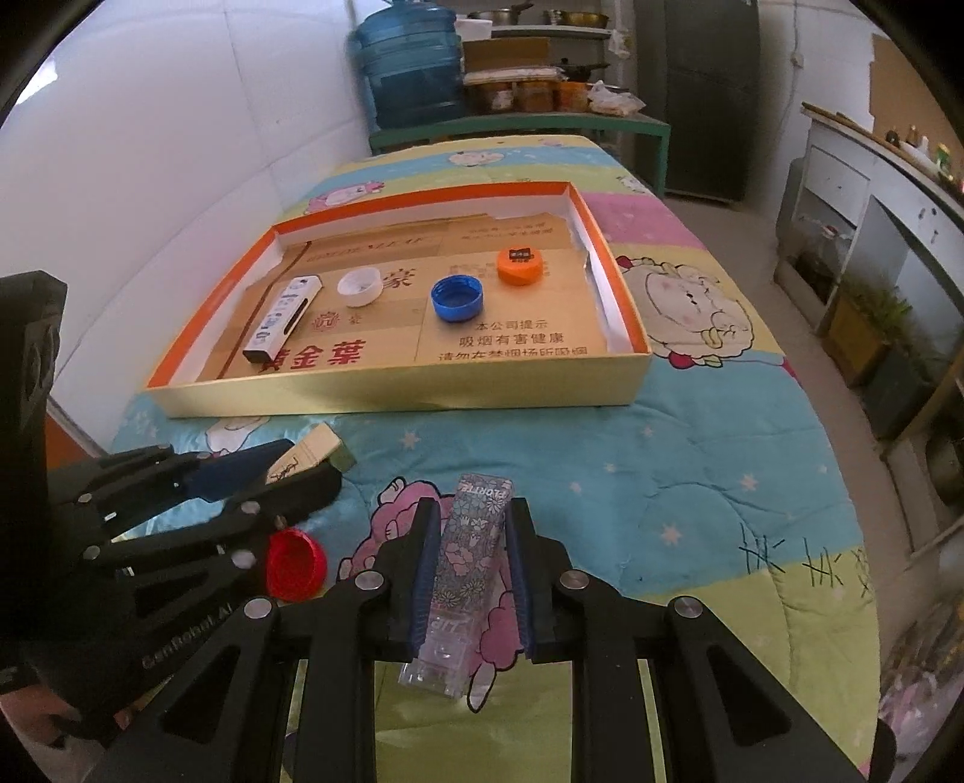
width of the blue cap seen at (456,297) (centimeters)? A rough figure will do.
3 centimeters.
Where along the depth axis is the blue cap seen at (456,297), counting from the camera (centimeters)? A rough figure will do.
22 centimeters.
Find the real distance, not the image one, between the blue cap seen at (456,297) and the red cap seen at (296,558). I need it in centimeters. A rough figure will do.
17 centimeters.
